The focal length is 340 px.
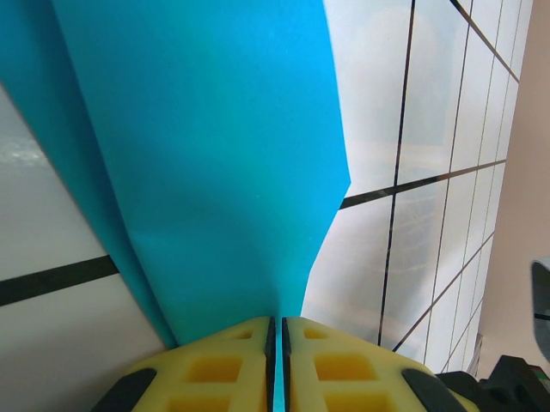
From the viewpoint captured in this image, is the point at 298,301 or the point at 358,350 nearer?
the point at 358,350

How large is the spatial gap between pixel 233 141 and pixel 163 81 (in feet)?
0.07

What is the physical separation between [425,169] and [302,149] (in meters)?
0.13

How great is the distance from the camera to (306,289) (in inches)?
4.61

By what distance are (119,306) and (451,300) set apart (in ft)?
1.07

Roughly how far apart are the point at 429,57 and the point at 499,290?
0.52 m

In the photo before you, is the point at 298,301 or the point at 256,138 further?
the point at 298,301

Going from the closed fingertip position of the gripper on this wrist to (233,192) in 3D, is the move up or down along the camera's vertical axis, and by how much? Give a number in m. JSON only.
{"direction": "up", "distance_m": 0.038}

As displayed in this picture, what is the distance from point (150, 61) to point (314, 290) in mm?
90

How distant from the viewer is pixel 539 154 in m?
0.48

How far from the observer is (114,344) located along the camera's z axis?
0.217ft

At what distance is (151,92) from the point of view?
0.06 meters

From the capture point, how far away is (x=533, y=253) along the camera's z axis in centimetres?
50.9

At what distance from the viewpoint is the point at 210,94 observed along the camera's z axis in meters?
0.07

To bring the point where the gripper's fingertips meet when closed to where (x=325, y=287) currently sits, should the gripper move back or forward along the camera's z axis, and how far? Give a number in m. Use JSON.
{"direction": "forward", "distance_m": 0.033}

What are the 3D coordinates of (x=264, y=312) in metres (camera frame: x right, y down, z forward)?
(-0.003, 0.030, 0.098)

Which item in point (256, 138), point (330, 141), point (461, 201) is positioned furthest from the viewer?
point (461, 201)

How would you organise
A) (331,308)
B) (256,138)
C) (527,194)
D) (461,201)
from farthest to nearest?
(527,194) → (461,201) → (331,308) → (256,138)

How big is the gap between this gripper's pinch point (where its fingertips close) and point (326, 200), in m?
0.04

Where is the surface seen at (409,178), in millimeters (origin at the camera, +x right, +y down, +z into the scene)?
(71, -16, 177)

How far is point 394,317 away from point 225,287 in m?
0.14

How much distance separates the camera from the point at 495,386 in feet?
0.47

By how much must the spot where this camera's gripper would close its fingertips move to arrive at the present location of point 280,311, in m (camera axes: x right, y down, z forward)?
(0.001, -0.003, 0.010)

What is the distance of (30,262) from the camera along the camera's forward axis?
53mm

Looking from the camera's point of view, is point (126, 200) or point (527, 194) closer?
point (126, 200)

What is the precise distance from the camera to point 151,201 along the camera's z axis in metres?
0.07

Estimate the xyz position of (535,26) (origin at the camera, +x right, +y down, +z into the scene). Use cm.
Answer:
(35.0, -24.3, 45.0)
